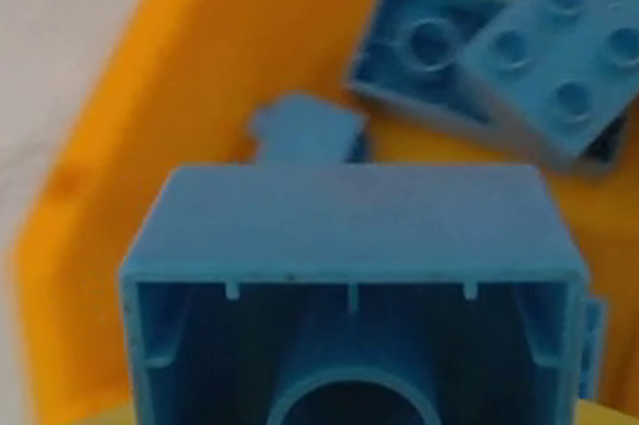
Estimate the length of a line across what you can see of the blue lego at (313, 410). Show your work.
Real span ~ 3.1 cm
Opposite edges: (136, 410), (573, 410)
Span in the image = 573 - 136 = 437 px
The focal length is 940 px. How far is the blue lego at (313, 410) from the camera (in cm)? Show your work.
Distance from the camera = focal length * real span / span in the image = 940 * 3.1 / 437 = 6.7 cm
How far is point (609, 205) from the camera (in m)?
0.222
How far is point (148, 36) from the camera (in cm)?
16.9
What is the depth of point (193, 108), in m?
0.187
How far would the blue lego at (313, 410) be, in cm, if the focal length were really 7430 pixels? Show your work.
Distance from the camera = focal length * real span / span in the image = 7430 * 3.1 / 437 = 52.7 cm
